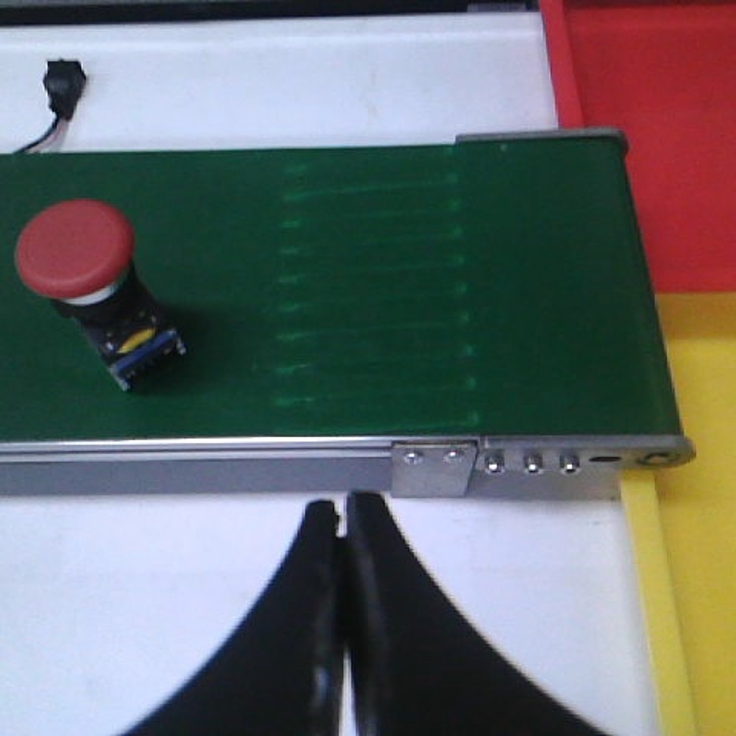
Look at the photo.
the red tray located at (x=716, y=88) in-plane end effector correction: right: 22.0 centimeters; up: 5.8 centimeters
the red button depth (from camera): 25.1 centimeters
the red tray depth from viewpoint: 45.6 centimeters
sideways alignment to the red button: left: 9.1 centimeters
